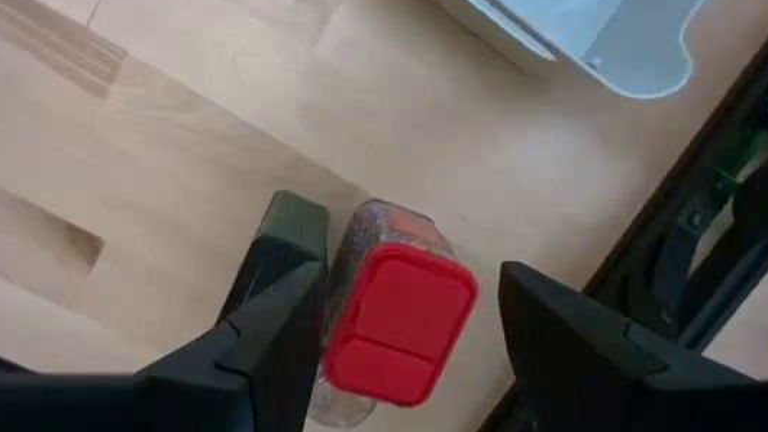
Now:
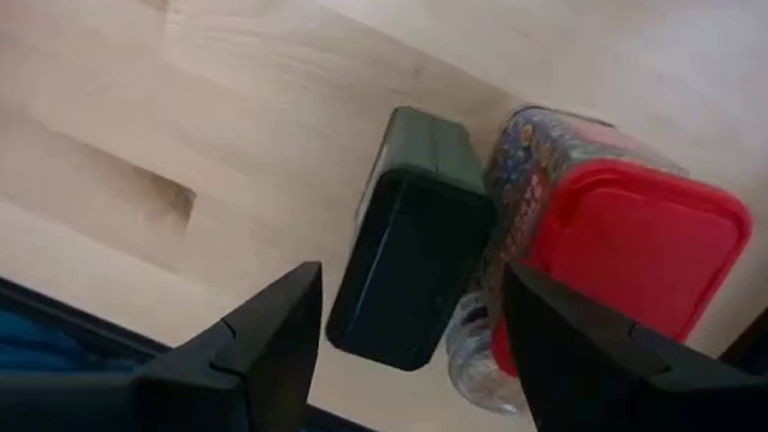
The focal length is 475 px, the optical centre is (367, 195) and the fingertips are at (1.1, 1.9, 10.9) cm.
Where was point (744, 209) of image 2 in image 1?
[474, 280]
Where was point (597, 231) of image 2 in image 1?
[388, 287]
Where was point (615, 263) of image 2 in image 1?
[399, 309]
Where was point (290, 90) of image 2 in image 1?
[196, 169]
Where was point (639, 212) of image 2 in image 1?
[413, 277]
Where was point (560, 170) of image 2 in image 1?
[374, 246]
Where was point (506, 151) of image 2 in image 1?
[354, 230]
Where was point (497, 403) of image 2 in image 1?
[331, 418]
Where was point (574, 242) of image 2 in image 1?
[374, 294]
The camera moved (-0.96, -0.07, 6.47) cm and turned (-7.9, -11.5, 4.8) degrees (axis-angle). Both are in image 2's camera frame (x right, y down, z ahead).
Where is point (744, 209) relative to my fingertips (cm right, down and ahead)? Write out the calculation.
Same point in image 1: (474, 280)
Lens distortion: small
Corrected for the turn = (474, 280) rotated by (7.9, 11.5, -4.8) degrees = (583, 203)
Shift in x = 583 - 744 = -161 px
Pixels from centre = 583 - 367 = 216 px
Depth = (focal length * move right - pixels from centre * move ahead) / shift = (475 * (-0.96) - 216 * 6.47) / (-161) = (-456 - 1397.52) / (-161) = -1853.52 / (-161) = 11.5 cm
Right of the camera = (x - centre x) * depth / focal length = (744 - 367) * 11.5 / 475 = 9.1 cm
Down from the camera = (y - centre y) * depth / focal length = (209 - 195) * 11.5 / 475 = 0.3 cm
From the fingertips = (right, down, depth) - fingertips = (9.1, 0.3, 11.5) - (1.1, 1.9, 10.9) = (8.0, -1.6, 0.6) cm
Between the fingers? no
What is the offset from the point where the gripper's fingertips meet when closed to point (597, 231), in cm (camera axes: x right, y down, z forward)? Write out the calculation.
Same point in image 1: (388, 287)
Lens distortion: small
Corrected for the turn = (388, 287) rotated by (7.9, 11.5, -4.8) degrees = (490, 216)
Shift in x = 490 - 597 = -107 px
Pixels from centre = 490 - 367 = 123 px
Depth = (focal length * move right - pixels from centre * move ahead) / shift = (475 * (-0.96) - 123 * 6.47) / (-107) = (-456 - 795.81) / (-107) = -1251.81 / (-107) = 11.7 cm
Right of the camera = (x - centre x) * depth / focal length = (597 - 367) * 11.7 / 475 = 5.7 cm
Down from the camera = (y - centre y) * depth / focal length = (231 - 195) * 11.7 / 475 = 0.9 cm
From the fingertips = (right, down, depth) - fingertips = (5.7, 0.9, 11.7) - (1.1, 1.9, 10.9) = (4.6, -1.0, 0.8) cm
Between the fingers? maybe
